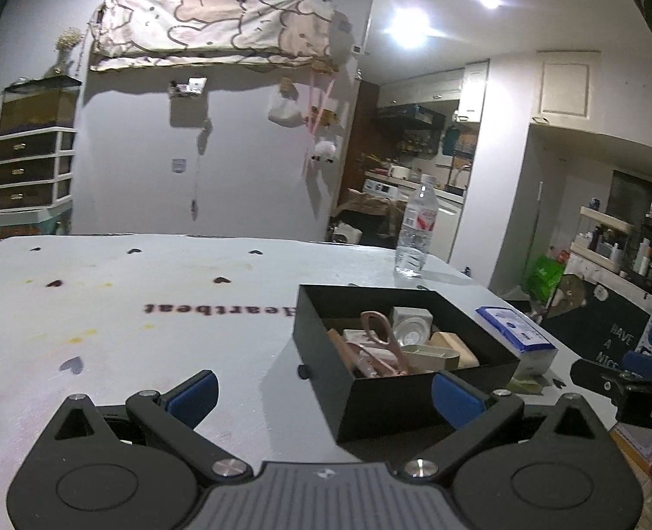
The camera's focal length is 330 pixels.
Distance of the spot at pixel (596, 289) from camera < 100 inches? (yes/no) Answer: yes
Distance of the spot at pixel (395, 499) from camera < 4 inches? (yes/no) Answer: yes
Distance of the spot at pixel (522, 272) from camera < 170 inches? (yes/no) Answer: yes
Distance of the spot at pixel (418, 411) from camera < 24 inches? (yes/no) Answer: yes
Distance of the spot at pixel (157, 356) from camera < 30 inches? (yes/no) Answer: yes
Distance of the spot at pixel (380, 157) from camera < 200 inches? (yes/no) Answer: yes
